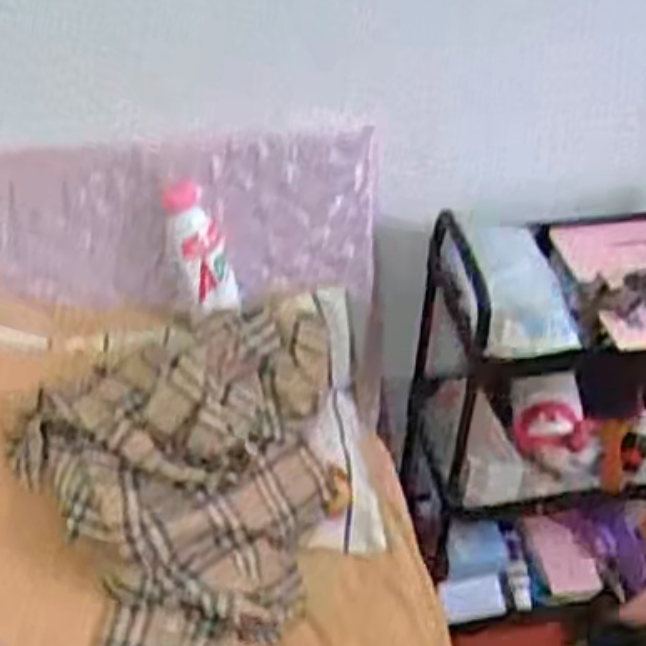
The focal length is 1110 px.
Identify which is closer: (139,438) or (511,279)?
(139,438)

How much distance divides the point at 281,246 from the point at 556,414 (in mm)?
390

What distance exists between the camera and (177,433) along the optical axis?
1.067 meters

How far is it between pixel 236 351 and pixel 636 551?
2.180 ft

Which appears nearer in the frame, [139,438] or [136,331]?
[139,438]

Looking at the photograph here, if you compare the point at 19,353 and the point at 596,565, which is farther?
the point at 596,565

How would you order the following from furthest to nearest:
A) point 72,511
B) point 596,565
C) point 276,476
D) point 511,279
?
point 596,565, point 511,279, point 276,476, point 72,511

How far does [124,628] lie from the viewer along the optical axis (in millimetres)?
1020

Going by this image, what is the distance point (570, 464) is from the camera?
1.348m

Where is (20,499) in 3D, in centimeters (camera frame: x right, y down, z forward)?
(-32.5, 19.1, 118.9)

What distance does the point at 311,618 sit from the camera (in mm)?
1088

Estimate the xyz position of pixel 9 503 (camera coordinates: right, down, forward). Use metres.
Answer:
(-0.338, 0.194, 1.189)

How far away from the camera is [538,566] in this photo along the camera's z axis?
1.533m

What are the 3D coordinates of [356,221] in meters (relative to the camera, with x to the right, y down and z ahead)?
(0.036, -0.109, 1.182)

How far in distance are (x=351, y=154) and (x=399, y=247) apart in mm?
123

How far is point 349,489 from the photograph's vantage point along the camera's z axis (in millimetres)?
1199

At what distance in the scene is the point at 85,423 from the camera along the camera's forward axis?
1.076m

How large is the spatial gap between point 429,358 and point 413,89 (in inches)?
18.44

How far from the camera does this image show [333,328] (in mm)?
1273

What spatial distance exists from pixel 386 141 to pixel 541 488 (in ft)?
1.653

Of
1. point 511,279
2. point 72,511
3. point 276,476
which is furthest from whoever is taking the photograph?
point 511,279

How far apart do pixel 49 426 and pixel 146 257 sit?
0.787ft

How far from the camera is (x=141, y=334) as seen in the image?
4.090 ft
